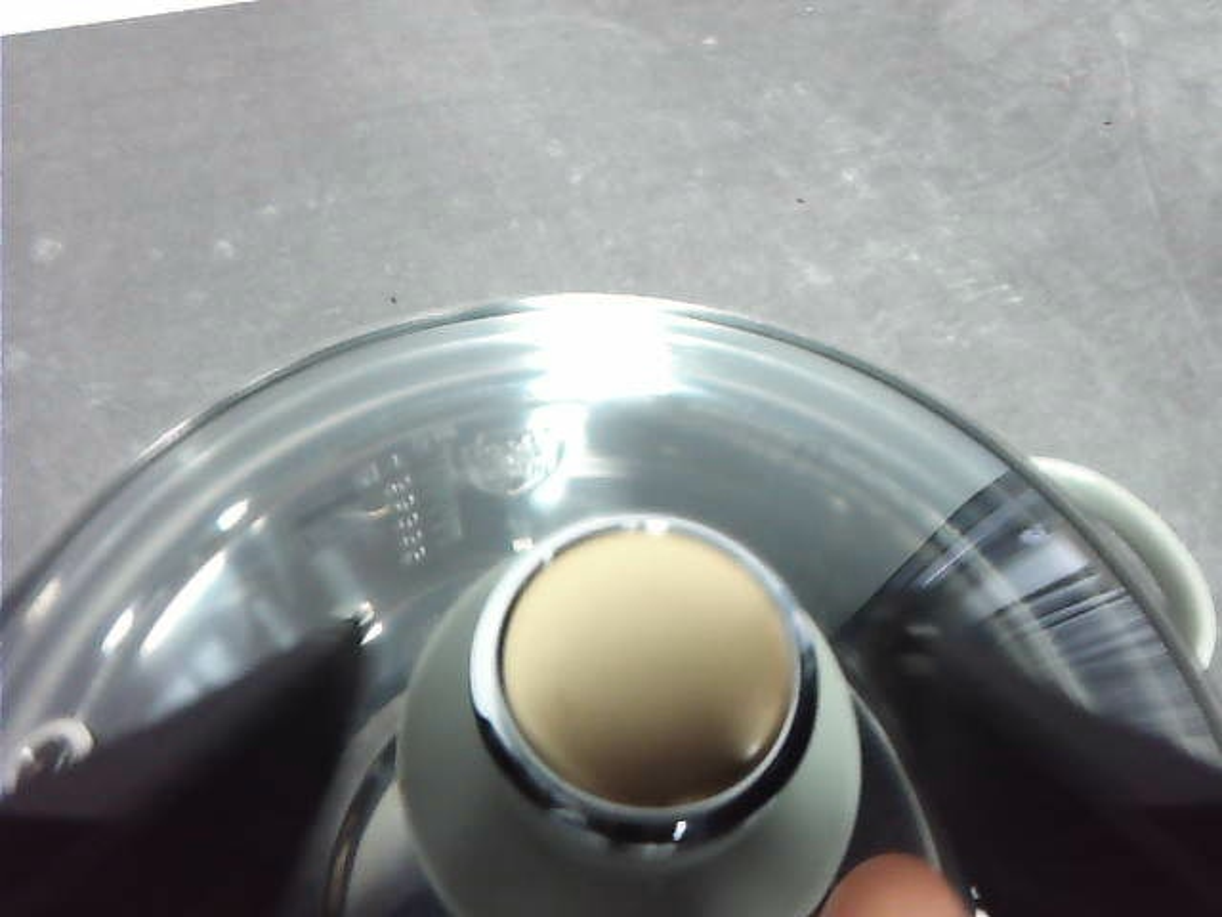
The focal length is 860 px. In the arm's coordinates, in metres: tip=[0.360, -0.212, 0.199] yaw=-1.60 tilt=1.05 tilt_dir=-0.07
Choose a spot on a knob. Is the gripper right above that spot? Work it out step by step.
Knob: pixel (646, 667)
Where the gripper would land: (632, 668)
Gap right in the image ≈ 0.000 m
Gap up in the image ≈ -0.007 m
Image right, in the arm's axes = (cos(yaw), sin(yaw)) = (cos(-1.60), sin(-1.60)) = (-0.029, -1.000)
Image up, in the arm's axes = (-sin(yaw), cos(yaw)) = (1.000, -0.029)
Move = gap right * image right + gap up * image up = 0.000 * (-0.029, -1.000) + (-0.007) * (1.000, -0.029) = (-0.007, 0.000) m
New position = tip + move = (0.360, -0.212) + (-0.007, 0.000) = (0.353, -0.212) m
Length of the move = sqrt((-0.007)^2 + 0.000^2) = 0.007 m
Lined up (within 0.02 m)? 0.007 < 0.02, so yes
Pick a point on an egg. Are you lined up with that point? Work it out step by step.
Egg: pixel (896, 887)
Where the gripper would land: (632, 668)
Gap right in the image ≈ 0.068 m
Gap up in the image ≈ -0.003 m
Image right, in the arm's axes = (cos(yaw), sin(yaw)) = (cos(-1.60), sin(-1.60)) = (-0.029, -1.000)
Image up, in the arm's axes = (-sin(yaw), cos(yaw)) = (1.000, -0.029)
Move = gap right * image right + gap up * image up = 0.068 * (-0.029, -1.000) + (-0.003) * (1.000, -0.029) = (-0.005, -0.068) m
New position = tip + move = (0.360, -0.212) + (-0.005, -0.068) = (0.355, -0.280) m
Length of the move = sqrt((-0.005)^2 + (-0.068)^2) = 0.068 m
Lined up (within 0.02 m)? 0.068 >= 0.02, so no
